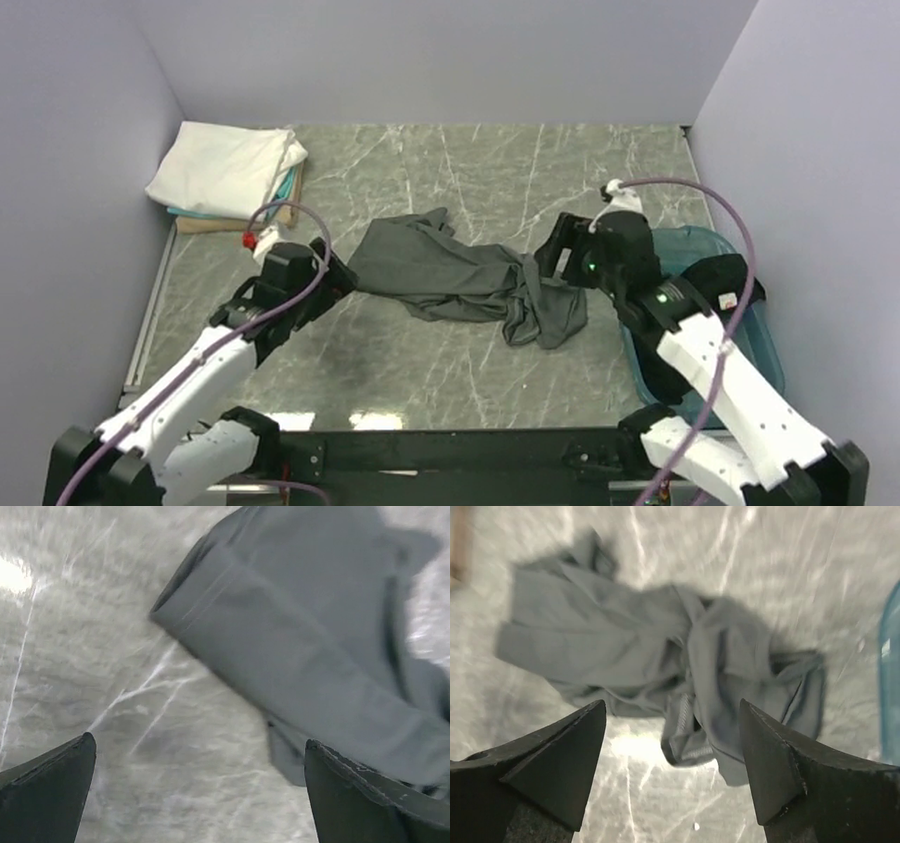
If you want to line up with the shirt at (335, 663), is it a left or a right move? Hmm, right.
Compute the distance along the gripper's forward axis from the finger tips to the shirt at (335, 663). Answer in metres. Around 0.113 meters forward.
